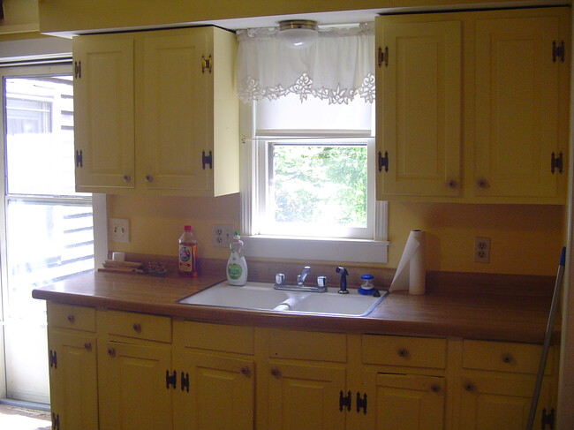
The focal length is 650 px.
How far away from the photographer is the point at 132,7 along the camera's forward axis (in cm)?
290

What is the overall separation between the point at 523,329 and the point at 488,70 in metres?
0.99

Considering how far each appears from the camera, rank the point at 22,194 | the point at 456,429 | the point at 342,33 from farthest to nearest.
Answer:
the point at 22,194 > the point at 342,33 > the point at 456,429

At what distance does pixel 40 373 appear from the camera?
3.79 metres

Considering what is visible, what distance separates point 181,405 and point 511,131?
1.73 m

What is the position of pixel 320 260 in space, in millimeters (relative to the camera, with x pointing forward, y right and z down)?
(3078, 156, 212)

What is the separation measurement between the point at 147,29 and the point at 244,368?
5.12 ft

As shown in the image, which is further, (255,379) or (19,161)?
(19,161)

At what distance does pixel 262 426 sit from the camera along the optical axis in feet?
8.50

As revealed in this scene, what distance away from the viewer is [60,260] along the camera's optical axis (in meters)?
3.74

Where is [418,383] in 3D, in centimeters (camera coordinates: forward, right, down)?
(240, 48, 62)

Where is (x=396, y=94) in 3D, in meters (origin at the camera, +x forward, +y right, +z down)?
(2.62, 0.44, -0.49)

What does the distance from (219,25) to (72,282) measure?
1.38 metres

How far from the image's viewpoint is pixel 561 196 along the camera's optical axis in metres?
2.46

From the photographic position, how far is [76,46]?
10.1 ft

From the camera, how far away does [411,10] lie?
2572 mm

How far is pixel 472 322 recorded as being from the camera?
236cm

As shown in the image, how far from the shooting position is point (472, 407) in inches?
93.1

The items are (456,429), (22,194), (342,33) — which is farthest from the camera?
(22,194)

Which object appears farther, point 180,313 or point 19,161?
point 19,161

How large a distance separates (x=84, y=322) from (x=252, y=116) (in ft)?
4.02

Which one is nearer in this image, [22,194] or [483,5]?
[483,5]

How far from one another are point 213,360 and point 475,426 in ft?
3.38
